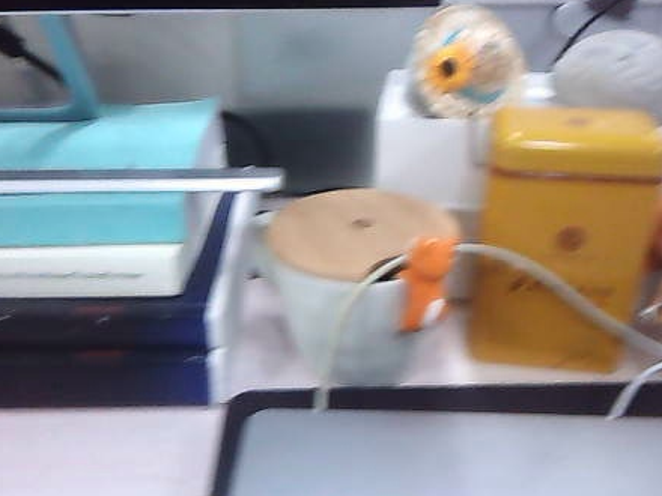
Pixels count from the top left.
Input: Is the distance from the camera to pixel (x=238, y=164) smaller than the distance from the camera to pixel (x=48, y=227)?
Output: No
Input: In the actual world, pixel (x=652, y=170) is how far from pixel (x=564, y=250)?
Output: I'd say 2.2 in.
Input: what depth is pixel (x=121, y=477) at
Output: The camera is 12.2 in from pixel (x=121, y=477).
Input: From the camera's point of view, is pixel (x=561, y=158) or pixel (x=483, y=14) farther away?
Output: Pixel (x=483, y=14), it's more distant.
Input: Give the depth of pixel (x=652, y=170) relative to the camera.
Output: Roughly 12.8 in.
